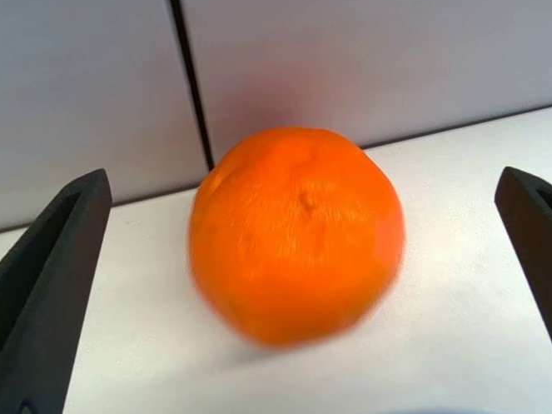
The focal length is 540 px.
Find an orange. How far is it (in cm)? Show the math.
Position in the image: (297, 214)
Edges: (217, 312), (369, 160)
Apparent span = sqrt((369 - 217)^2 + (312 - 160)^2) = 215 px
Real span ≈ 7.1 cm
Depth = focal length * real span / apparent span = 540 * 7.1 / 215 = 17.8 cm
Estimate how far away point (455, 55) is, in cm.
19.6
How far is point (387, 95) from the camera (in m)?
0.212
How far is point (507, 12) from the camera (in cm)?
17.7
